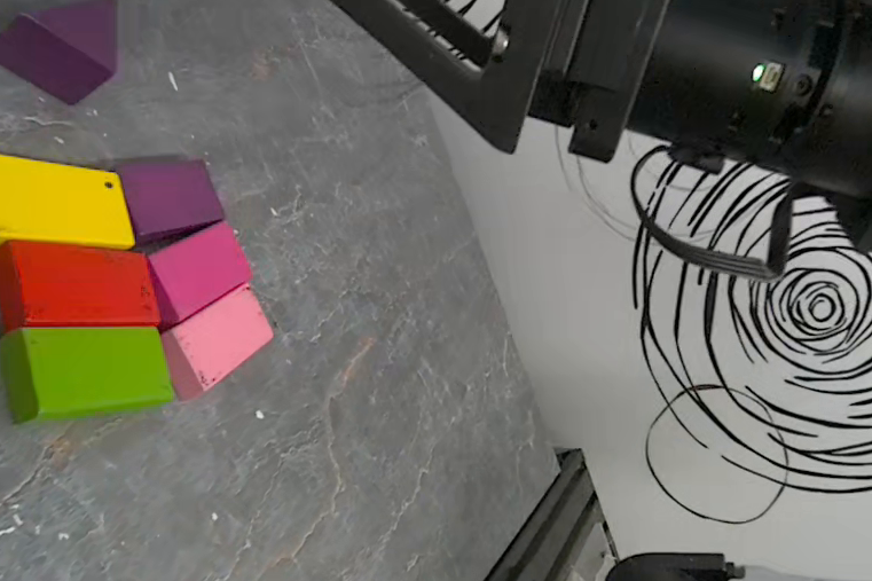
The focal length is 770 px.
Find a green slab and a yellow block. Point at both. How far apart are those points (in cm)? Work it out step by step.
Green slab: pixel (72, 374), depth: about 27.3 cm
Yellow block: pixel (26, 202), depth: about 27.9 cm
Difference in the image plane: about 6.1 cm
Depth difference = 27.9 - 27.3 = 0.6 cm
Total distance = sqrt(difference in the image plane^2 + depth difference^2) = sqrt(6.1^2 + 0.6^2) = 6.1 cm
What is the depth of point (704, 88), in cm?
23.6
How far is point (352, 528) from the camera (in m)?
0.407
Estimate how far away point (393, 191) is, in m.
0.571
